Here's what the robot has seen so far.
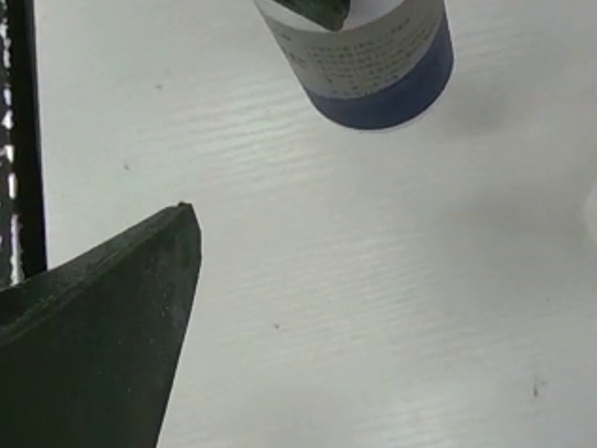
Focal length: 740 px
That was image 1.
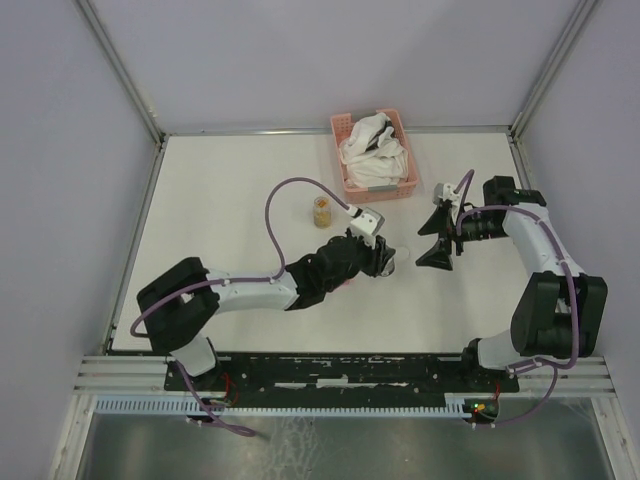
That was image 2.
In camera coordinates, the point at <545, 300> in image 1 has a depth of 28.1 cm.
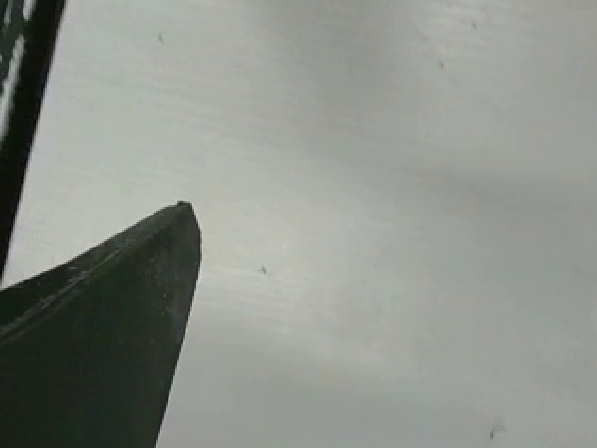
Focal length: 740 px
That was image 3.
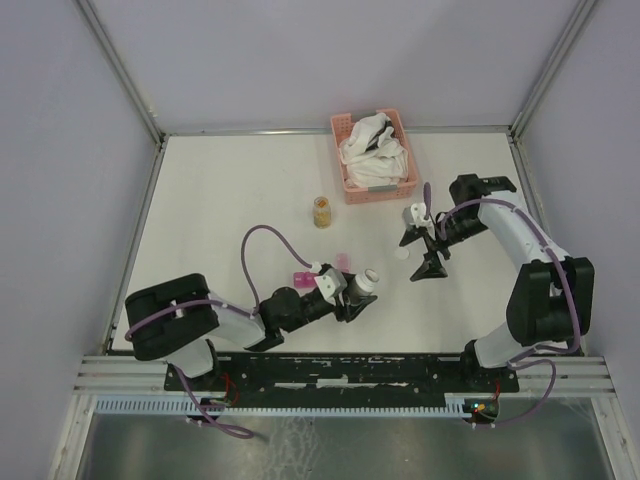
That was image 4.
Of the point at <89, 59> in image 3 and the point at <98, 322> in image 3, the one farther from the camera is the point at <89, 59> in image 3.
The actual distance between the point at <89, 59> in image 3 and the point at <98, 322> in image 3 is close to 22.8 cm.
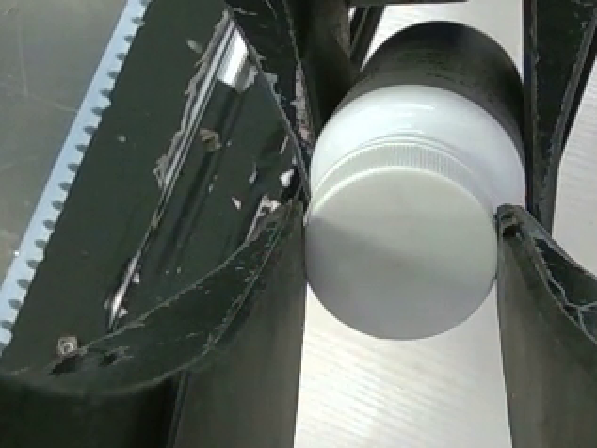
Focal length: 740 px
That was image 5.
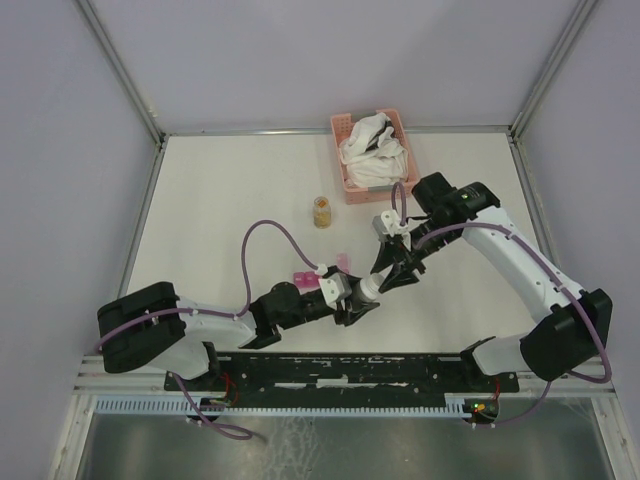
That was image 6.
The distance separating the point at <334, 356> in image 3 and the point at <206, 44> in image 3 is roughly 13.6 cm.
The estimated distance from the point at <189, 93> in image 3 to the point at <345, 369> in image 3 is 12.7 cm.
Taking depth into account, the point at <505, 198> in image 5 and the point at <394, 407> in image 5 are 22.0 cm apart.
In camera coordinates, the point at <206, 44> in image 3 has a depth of 30.4 cm.
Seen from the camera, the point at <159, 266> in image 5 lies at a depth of 39.1 cm.
